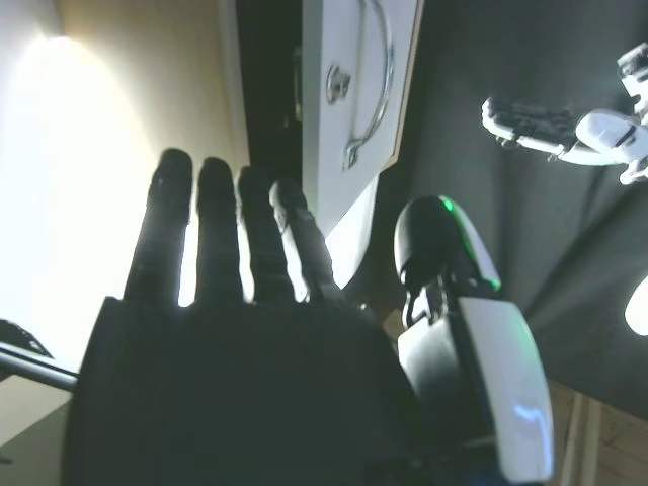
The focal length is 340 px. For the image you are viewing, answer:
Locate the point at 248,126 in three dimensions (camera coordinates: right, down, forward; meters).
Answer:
(-0.061, -0.099, 0.237)

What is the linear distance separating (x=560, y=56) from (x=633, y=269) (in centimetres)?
55.8

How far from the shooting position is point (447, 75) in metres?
0.846

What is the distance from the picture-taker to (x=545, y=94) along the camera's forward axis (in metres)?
0.766

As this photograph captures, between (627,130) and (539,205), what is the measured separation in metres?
0.589

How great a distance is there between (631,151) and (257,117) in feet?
1.324

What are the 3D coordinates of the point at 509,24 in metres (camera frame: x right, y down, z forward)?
(0.392, -0.544, 0.735)

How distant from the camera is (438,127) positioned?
91.8 centimetres

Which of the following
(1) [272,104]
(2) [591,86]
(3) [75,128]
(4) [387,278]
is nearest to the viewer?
(1) [272,104]

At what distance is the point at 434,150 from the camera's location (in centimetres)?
95.5

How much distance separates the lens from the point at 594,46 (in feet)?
2.246

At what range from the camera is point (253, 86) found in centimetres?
21.8

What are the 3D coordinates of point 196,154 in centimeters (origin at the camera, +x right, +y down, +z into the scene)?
(-11.5, -9.4, 28.0)

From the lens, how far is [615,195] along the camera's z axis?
0.789 metres

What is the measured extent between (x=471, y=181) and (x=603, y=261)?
15.88 inches

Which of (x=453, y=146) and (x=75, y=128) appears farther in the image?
(x=453, y=146)

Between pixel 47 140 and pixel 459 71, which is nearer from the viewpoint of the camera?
pixel 47 140

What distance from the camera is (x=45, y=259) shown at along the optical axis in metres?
0.336

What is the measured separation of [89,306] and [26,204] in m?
0.139

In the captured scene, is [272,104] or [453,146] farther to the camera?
[453,146]

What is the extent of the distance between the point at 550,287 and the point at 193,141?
3.411 ft

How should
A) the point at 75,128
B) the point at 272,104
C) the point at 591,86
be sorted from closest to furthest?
the point at 272,104, the point at 75,128, the point at 591,86

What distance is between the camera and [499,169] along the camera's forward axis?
894 mm
